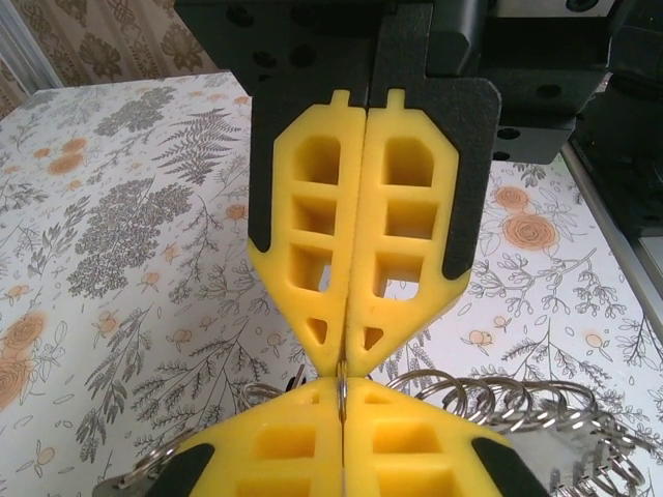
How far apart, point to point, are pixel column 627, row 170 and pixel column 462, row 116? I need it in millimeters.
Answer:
approximately 338 millimeters
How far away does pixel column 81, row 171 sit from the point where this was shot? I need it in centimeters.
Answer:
approximately 45.3 centimeters
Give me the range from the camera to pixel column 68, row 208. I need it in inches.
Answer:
approximately 16.0 inches
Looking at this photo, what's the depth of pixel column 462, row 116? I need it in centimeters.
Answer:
approximately 8.0 centimeters
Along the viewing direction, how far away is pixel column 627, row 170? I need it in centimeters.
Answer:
approximately 33.4 centimeters
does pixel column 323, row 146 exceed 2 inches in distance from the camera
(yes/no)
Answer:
yes
